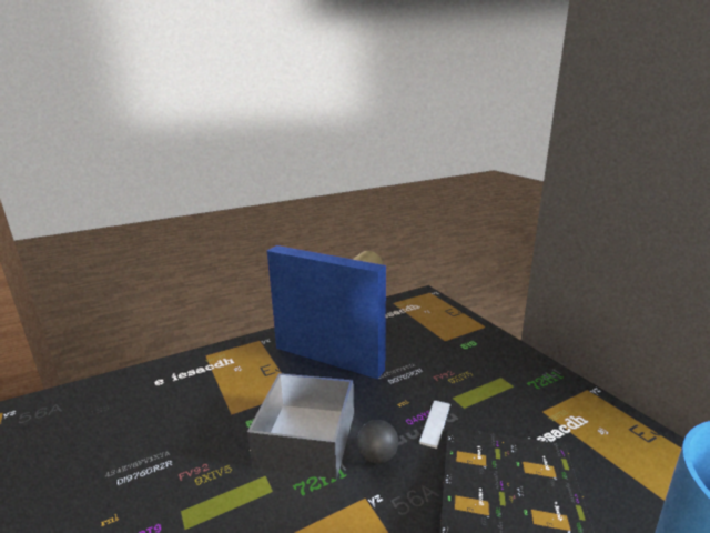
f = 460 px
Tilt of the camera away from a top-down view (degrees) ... 67°
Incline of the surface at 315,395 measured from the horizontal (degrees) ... 90°
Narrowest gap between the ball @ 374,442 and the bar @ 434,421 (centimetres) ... 3.0 cm
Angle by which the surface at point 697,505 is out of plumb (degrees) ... 0°
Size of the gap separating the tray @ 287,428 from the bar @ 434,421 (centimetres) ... 7.4 cm
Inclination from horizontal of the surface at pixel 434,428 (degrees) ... 0°
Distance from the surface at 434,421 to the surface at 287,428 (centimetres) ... 15.6 cm
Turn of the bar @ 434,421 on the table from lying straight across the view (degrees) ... 68°
